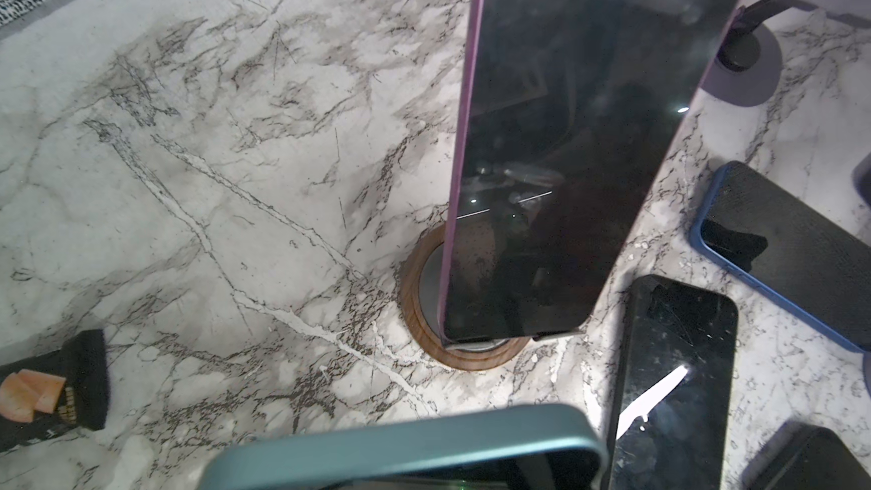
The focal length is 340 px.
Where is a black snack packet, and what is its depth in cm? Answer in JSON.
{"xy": [20, 402], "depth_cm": 17.5}
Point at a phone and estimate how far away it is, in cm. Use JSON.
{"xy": [675, 369], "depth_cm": 21.7}
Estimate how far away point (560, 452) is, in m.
0.055
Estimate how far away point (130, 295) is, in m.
0.208
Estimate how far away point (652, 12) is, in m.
0.084
